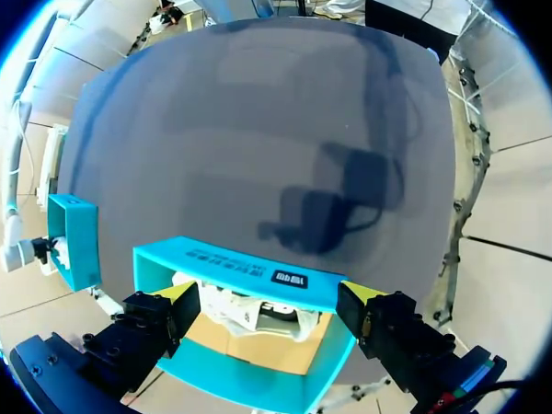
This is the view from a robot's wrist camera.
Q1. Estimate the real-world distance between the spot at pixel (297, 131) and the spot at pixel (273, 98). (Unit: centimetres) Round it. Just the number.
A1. 9

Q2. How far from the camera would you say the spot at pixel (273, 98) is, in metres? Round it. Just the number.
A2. 0.36

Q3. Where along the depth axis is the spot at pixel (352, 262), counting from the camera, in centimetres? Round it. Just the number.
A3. 34

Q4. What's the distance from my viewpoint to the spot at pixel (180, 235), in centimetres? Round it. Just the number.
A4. 40

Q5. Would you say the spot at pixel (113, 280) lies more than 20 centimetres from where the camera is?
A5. yes

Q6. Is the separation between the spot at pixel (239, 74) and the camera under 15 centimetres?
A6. no

